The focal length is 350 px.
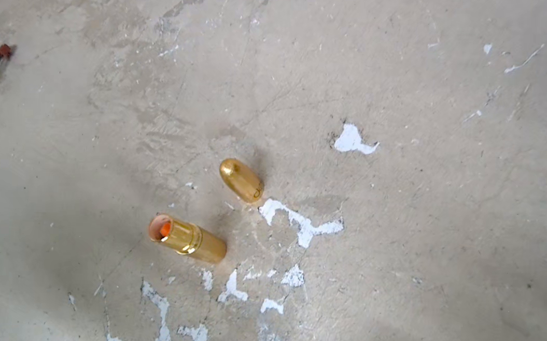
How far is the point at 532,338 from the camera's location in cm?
16.1

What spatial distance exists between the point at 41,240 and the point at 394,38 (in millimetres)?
326

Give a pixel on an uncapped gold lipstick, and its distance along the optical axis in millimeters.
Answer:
[187,240], 213 millimeters

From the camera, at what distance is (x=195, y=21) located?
1.162 ft

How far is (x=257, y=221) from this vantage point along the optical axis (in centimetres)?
25.0

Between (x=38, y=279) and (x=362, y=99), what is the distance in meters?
0.290

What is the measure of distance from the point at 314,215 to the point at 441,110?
0.109m

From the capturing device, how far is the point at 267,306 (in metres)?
0.223

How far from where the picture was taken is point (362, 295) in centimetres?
20.3

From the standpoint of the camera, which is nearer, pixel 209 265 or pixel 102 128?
pixel 209 265

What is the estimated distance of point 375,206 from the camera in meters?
0.222

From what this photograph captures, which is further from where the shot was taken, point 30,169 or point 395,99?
point 30,169

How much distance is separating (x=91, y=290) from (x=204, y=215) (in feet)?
0.337

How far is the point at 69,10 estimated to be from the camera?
1.419 ft

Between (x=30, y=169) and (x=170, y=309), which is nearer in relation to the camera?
(x=170, y=309)

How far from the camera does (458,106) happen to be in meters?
0.229

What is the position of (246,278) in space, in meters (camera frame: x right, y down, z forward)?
(-0.018, 0.070, 0.236)

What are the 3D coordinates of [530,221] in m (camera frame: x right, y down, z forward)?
(0.151, 0.027, 0.184)
